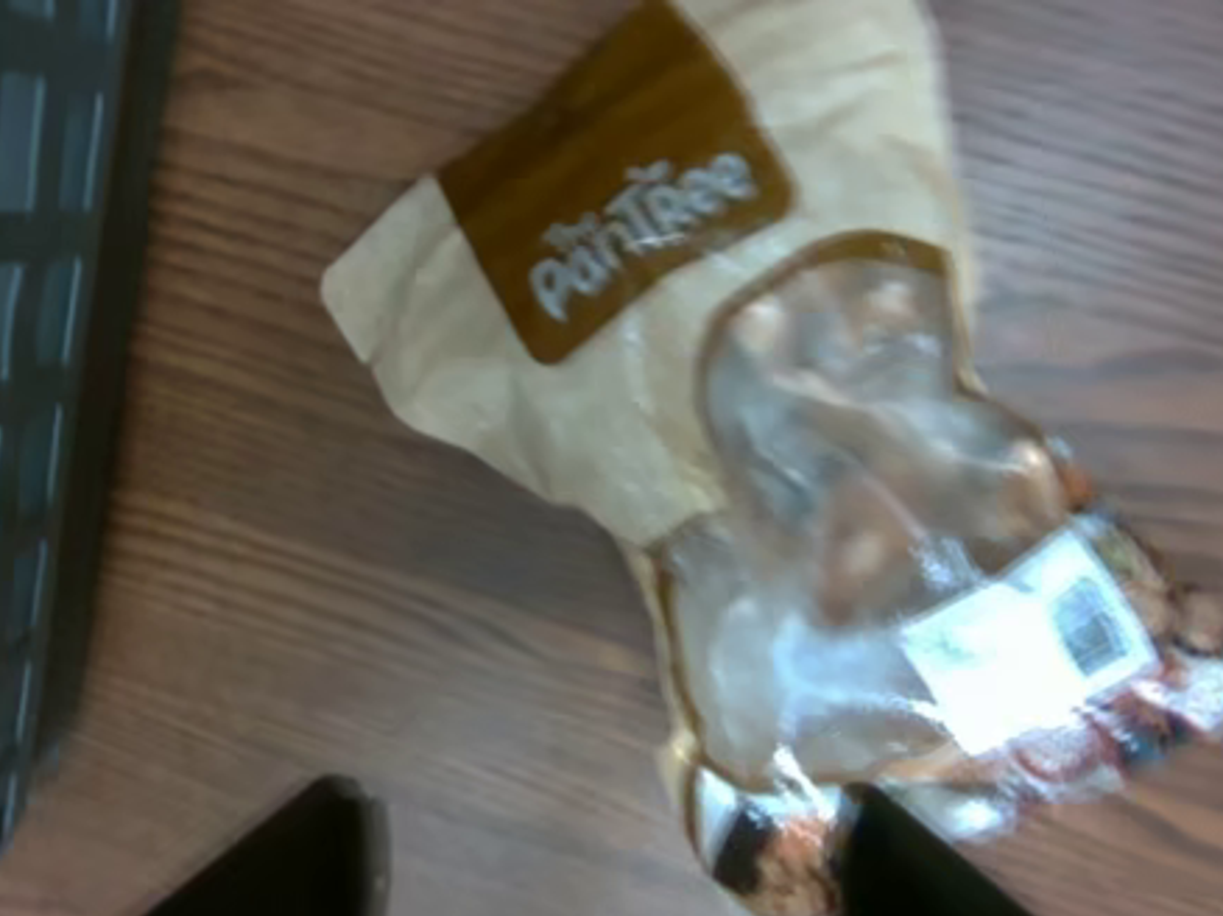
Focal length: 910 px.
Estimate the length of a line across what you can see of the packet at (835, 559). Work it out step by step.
Actual span ≈ 21.0 cm
Edge pixels: (577, 65), (979, 835)
Span in the image = √((979 − 577)² + (835 − 65)²) = 869 px
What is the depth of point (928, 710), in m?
0.22
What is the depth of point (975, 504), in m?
0.21
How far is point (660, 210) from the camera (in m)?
0.19
